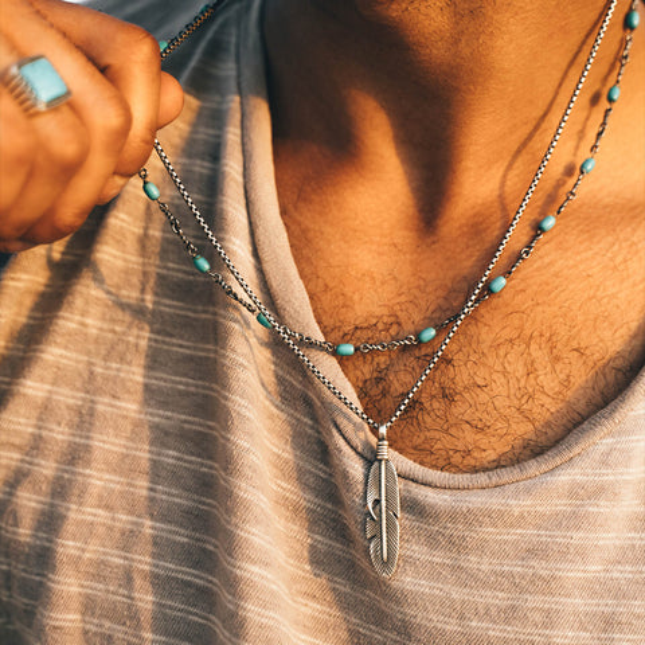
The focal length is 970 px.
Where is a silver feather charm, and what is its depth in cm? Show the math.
Pixel: (383, 511)
Edge pixels: (382, 426), (384, 577)
Span in pixels = √((384 - 382)² + (577 - 426)²) = 151 px
Actual span ≈ 4.5 cm
Distance = focal length × actual span / span in pixels = 970 × 4.5 / 151 = 28.9 cm
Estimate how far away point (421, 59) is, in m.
0.338
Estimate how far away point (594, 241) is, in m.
0.334
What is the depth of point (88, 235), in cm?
34.8
